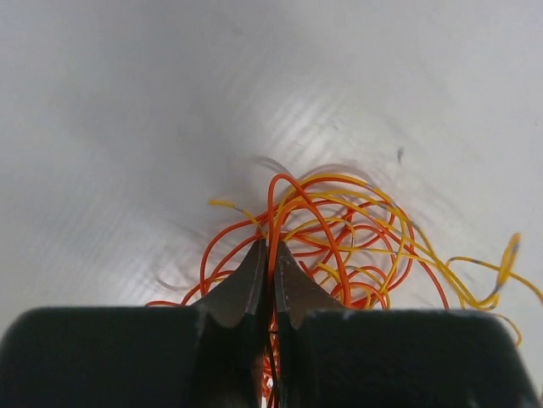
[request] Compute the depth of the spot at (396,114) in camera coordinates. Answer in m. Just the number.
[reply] 0.131
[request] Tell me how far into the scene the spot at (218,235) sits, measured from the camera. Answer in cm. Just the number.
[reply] 14.2
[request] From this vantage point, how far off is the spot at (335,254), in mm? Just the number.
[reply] 148
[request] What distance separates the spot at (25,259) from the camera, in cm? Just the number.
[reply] 13.4
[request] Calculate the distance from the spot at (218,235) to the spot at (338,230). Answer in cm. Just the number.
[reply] 5.4
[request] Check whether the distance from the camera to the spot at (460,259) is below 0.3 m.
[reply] yes
